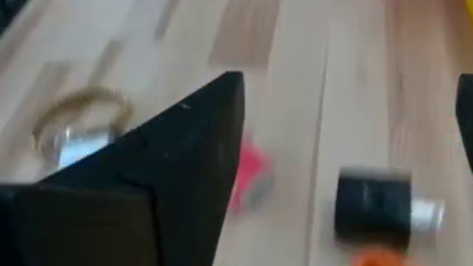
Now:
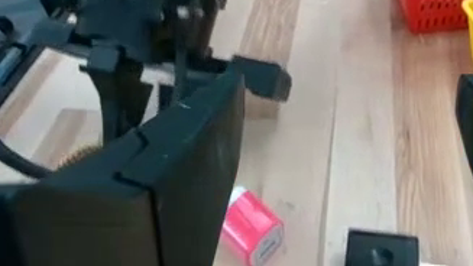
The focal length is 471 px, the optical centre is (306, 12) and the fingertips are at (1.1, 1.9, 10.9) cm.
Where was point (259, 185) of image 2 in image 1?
[250, 131]
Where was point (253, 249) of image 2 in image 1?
[244, 191]
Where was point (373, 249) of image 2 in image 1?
[365, 187]
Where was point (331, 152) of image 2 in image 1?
[323, 98]
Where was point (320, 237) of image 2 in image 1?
[311, 179]
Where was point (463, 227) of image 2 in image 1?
[456, 171]
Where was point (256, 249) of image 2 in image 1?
[247, 191]
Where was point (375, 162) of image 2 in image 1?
[367, 107]
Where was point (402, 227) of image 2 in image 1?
[395, 165]
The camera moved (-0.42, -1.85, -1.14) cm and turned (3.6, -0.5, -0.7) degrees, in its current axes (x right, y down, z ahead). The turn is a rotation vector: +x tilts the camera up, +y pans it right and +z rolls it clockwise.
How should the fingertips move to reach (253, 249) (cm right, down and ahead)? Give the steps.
Match in image 1: (244, 191)
Lens distortion: small
Without the rotation = (244, 191) rotated by (-3.6, 0.5, 0.7) degrees = (244, 225)
Shift in y = 225 - 249 = -24 px
Pixels from centre = 225 - 12 = 213 px
Depth = (focal length * move down - pixels from centre * move ahead) / shift = (471 * (-1.85) - 213 * (-1.14)) / (-24) = (-871.35 - (-242.82)) / (-24) = -628.53 / (-24) = 26.2 cm
Right of the camera = (x - centre x) * depth / focal length = (253 - 306) * 26.2 / 471 = -2.9 cm
Down from the camera = (y - centre y) * depth / focal length = (249 - 12) * 26.2 / 471 = 13.2 cm
Offset = (right, down, depth) - fingertips = (-2.9, 13.2, 26.2) - (1.1, 1.9, 10.9) = (-4.0, 11.3, 15.3) cm
Between the fingers? no
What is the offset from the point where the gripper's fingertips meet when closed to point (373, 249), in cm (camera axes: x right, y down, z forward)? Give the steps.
Match in image 1: (365, 187)
Lens distortion: small
Without the rotation = (365, 187) rotated by (-3.6, 0.5, 0.7) degrees = (368, 223)
Shift in y = 223 - 249 = -26 px
Pixels from centre = 223 - 12 = 211 px
Depth = (focal length * move down - pixels from centre * move ahead) / shift = (471 * (-1.85) - 211 * (-1.14)) / (-26) = (-871.35 - (-240.54)) / (-26) = -630.81 / (-26) = 24.3 cm
Right of the camera = (x - centre x) * depth / focal length = (373 - 306) * 24.3 / 471 = 3.5 cm
Down from the camera = (y - centre y) * depth / focal length = (249 - 12) * 24.3 / 471 = 12.2 cm
Offset = (right, down, depth) - fingertips = (3.5, 12.2, 24.3) - (1.1, 1.9, 10.9) = (2.4, 10.3, 13.4) cm
Between the fingers? no
